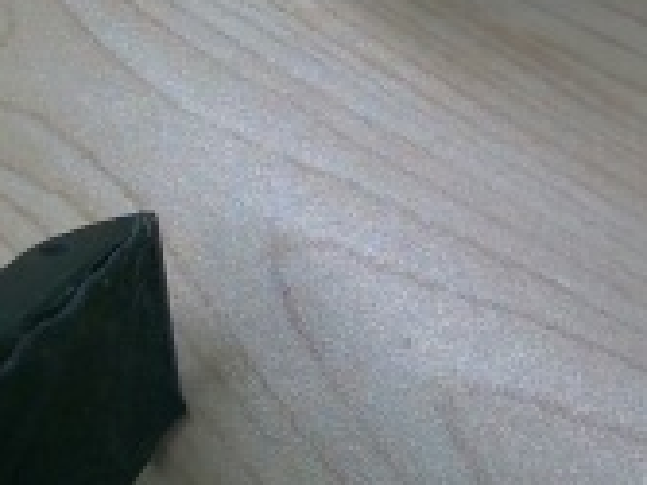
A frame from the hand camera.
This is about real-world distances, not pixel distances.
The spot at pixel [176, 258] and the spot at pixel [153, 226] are 0.023 meters apart.
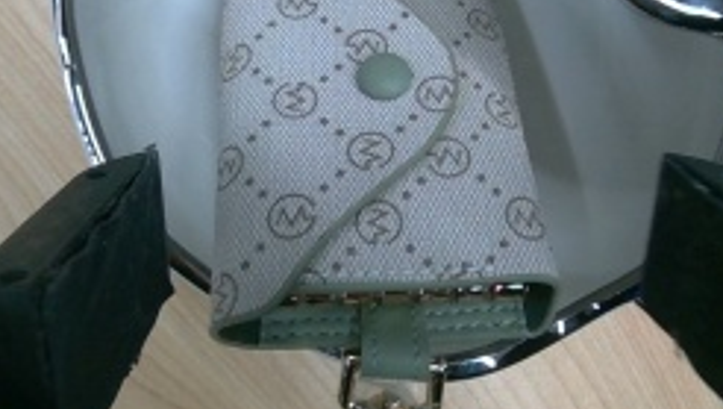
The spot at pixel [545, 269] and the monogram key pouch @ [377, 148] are 0.036 meters apart.
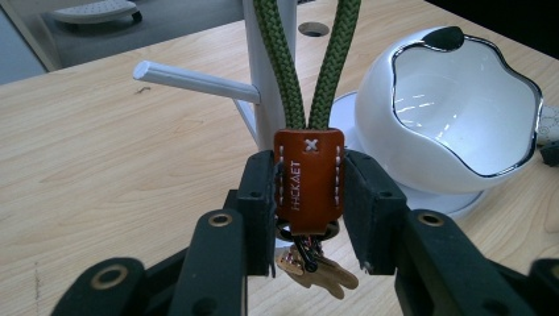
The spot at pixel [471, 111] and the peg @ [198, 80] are 0.253 meters apart.
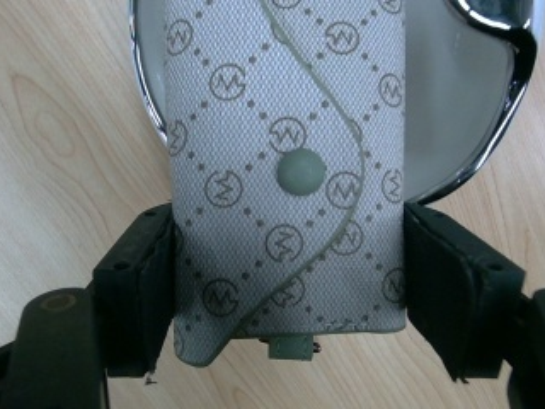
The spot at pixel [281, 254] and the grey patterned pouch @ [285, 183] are 0.017 meters apart.
